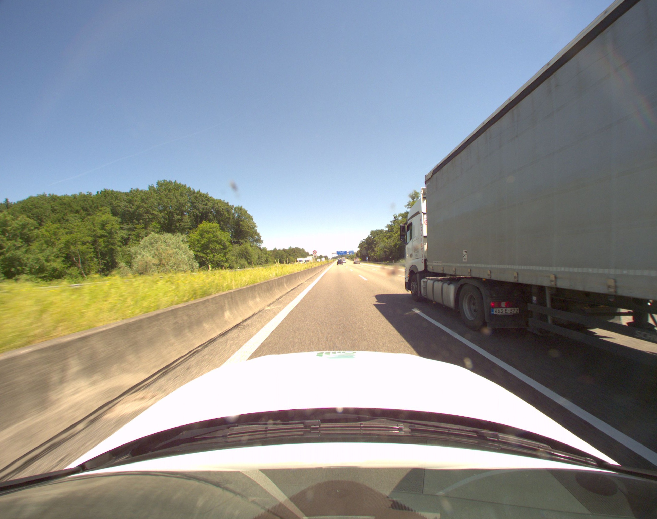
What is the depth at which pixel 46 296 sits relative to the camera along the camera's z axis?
3.70 meters

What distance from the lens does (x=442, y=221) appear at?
6604mm

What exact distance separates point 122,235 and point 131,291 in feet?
254

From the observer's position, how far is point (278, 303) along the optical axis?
361 inches

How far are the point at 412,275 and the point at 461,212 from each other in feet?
13.2

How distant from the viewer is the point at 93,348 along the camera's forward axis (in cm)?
263

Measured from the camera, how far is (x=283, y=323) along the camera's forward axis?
611 centimetres

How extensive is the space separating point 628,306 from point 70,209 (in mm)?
92079

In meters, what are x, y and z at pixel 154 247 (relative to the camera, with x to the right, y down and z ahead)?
(-31.09, -1.89, 42.86)

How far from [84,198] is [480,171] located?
304 ft

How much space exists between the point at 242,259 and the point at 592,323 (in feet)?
271

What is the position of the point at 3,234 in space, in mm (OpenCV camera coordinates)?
(-36205, -2606, 27025)

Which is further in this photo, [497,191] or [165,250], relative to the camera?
[165,250]

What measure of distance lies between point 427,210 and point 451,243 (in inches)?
77.4

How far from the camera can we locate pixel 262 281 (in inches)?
383

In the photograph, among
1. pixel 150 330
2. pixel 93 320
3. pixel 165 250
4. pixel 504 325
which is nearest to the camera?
pixel 93 320

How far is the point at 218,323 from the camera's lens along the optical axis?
5.24 m

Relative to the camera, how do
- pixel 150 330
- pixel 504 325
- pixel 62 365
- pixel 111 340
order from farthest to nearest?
pixel 504 325 → pixel 150 330 → pixel 111 340 → pixel 62 365

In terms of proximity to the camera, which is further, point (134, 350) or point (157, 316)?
point (157, 316)

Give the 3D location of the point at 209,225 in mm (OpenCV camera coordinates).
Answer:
(-29800, -7695, 59229)

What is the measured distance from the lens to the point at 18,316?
317 cm

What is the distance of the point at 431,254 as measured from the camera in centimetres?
729
